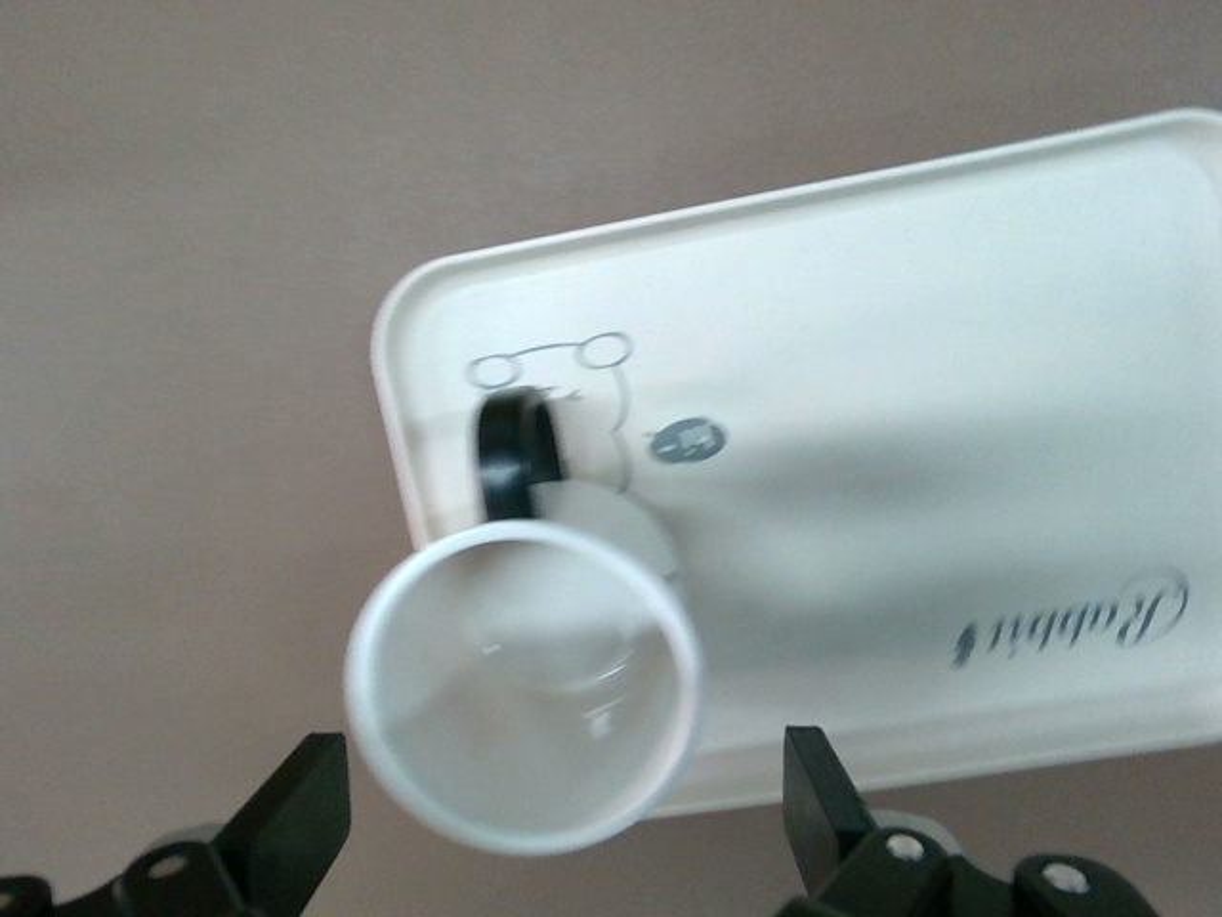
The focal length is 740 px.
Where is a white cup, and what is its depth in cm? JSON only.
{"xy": [522, 688], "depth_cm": 26.2}
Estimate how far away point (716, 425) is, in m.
0.27
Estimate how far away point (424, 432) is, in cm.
27.7
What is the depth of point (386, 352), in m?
0.27
